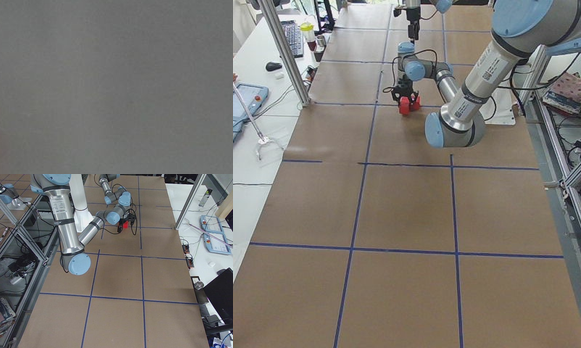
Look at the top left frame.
Guess how far the spot at 156,66 is from the lens. Use cm. Round it.
=> 35cm.
How far does the camera sit from the spot at 154,105, in cm? Round it.
=> 35cm.
The spot at 103,100 — depth, in cm? Round it.
=> 36cm.
From this vantage point, how far off is the spot at 60,66, in cm? Round it.
=> 37cm.
Q: distance between the spot at 43,31 and the spot at 98,23, in cm? Round it.
=> 5cm.
